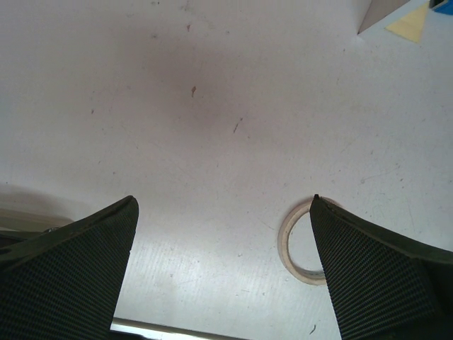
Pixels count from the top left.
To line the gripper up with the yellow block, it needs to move 21.8 centimetres right.
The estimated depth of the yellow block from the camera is 32.7 centimetres.
